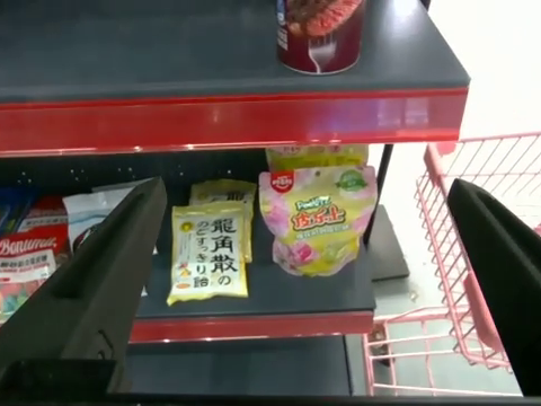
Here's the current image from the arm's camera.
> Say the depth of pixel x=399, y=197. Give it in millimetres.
about 1365 millimetres
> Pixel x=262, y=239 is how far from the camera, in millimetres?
about 703 millimetres
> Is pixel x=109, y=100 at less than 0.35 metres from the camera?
yes
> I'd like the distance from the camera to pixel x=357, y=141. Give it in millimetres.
about 293 millimetres
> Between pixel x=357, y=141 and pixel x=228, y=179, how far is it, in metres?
about 0.483 metres
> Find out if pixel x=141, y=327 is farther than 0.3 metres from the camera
yes
